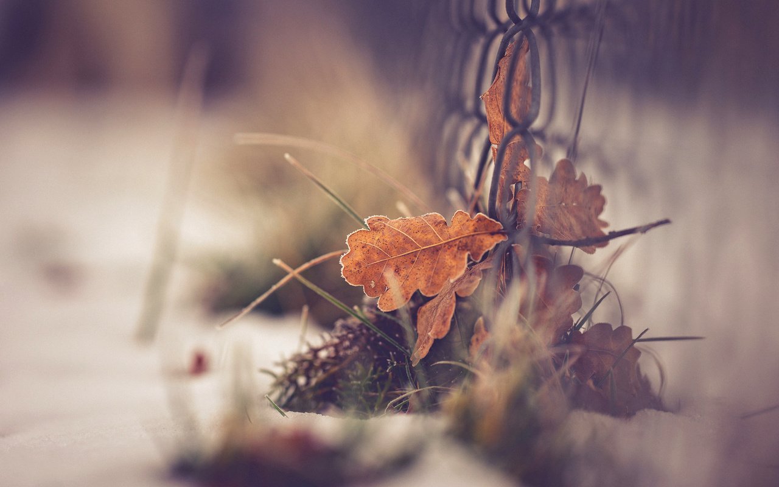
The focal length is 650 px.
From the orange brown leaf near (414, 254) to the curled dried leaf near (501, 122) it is 79 mm.
